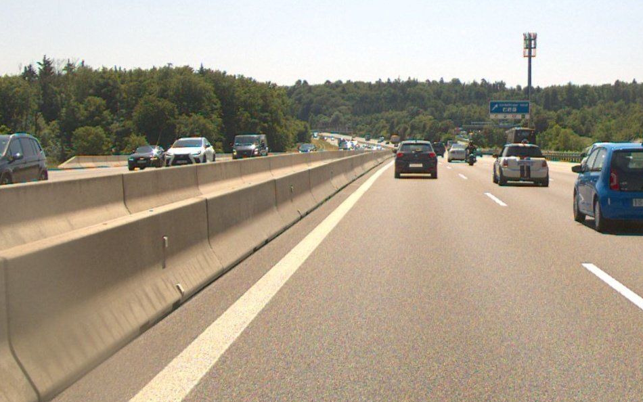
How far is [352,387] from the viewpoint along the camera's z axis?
6869 mm

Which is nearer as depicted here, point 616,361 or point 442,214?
point 616,361

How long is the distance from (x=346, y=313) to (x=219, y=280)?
2.60 meters

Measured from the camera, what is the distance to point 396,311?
9684 mm

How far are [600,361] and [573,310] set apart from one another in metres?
2.24

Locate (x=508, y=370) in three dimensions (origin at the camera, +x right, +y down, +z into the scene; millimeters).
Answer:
(1243, 1075, 7246)

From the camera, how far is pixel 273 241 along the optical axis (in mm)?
16169

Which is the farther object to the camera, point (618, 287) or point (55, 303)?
point (618, 287)

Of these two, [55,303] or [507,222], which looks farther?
[507,222]

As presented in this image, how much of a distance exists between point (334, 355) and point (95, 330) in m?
1.63

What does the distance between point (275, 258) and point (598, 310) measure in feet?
17.2

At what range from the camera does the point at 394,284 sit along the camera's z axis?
1157cm

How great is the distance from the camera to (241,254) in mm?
13363

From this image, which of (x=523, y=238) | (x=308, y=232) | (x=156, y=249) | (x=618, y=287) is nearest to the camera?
(x=156, y=249)

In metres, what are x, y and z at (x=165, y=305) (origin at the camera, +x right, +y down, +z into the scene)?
(-1.29, 0.83, 9.40)

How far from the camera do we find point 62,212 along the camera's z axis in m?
15.1

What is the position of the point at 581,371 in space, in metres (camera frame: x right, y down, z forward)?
(1.71, 1.07, 7.11)

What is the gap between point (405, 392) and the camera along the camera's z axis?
6634 mm

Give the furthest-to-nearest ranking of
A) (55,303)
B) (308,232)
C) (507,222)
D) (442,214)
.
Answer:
(442,214)
(507,222)
(308,232)
(55,303)

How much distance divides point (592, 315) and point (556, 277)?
267 centimetres

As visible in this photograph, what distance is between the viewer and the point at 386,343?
8.22 meters

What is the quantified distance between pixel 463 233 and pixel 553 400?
11.3m

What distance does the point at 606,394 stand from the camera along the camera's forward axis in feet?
21.3
